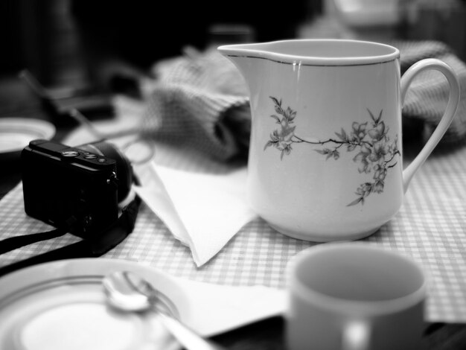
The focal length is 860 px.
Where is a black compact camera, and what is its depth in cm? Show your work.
Location: (74, 185)
Endpoints: (22, 175), (126, 194)
Size in pixels = √((126 - 22)² + (194 - 175)²) = 106 px
Physical size ≈ 8.1 cm
Distance = focal length × physical size / size in pixels = 860 × 8.1 / 106 = 65.7 cm
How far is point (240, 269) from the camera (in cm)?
63.8
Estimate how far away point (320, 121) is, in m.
0.62
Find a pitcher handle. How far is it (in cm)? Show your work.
Location: (444, 118)
Endpoints: (406, 191), (438, 59)
Size in pixels = √((438 - 406)² + (191 - 59)²) = 136 px
Physical size ≈ 10.5 cm
Distance = focal length × physical size / size in pixels = 860 × 10.5 / 136 = 66.4 cm
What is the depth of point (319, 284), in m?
0.52
